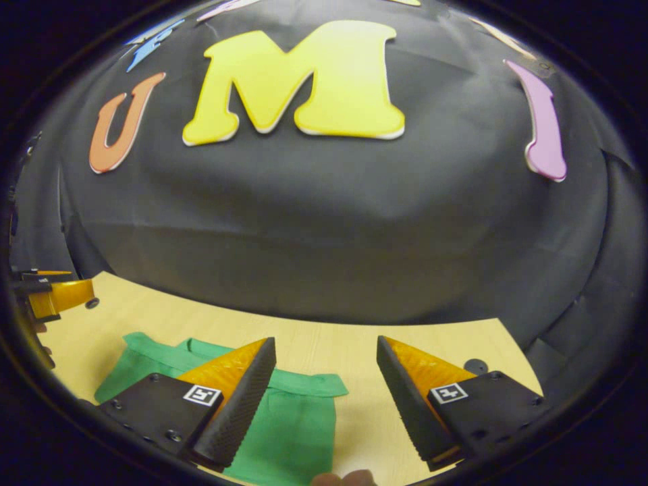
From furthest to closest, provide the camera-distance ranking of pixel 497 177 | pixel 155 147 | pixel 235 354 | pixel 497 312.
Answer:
pixel 497 312
pixel 155 147
pixel 497 177
pixel 235 354

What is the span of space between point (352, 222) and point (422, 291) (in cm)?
20.1

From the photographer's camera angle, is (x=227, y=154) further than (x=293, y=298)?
No

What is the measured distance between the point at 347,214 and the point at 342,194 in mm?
34

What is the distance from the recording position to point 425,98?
226mm

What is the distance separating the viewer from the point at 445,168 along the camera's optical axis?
26.5 centimetres

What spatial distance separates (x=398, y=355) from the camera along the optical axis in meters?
0.110

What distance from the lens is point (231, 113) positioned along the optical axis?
0.269m

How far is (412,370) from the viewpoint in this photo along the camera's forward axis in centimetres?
9.0

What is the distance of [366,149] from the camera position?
0.275 meters

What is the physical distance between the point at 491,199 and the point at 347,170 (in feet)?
0.791

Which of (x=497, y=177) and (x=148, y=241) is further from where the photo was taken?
(x=148, y=241)

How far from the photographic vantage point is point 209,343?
295 millimetres

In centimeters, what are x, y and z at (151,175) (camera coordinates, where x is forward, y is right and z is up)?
(31.5, -34.7, 15.9)

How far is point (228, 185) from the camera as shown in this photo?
317 mm

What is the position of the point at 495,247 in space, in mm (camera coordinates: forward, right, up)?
(305, 311, -6)

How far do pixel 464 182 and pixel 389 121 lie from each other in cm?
15.0

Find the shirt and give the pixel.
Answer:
(288, 418)
